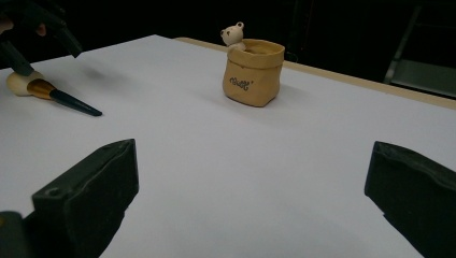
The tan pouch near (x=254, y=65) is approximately 8 cm in width.
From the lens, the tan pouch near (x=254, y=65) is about 30 cm away.
